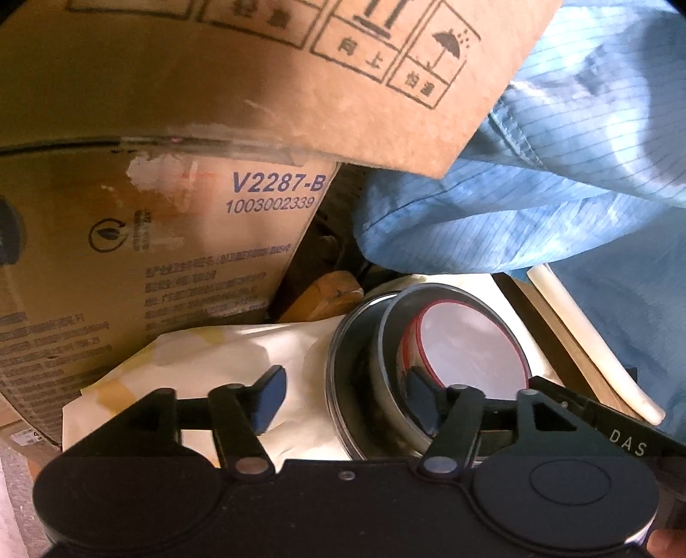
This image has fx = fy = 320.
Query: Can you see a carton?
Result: yes
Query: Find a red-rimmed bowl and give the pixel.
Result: (472,356)
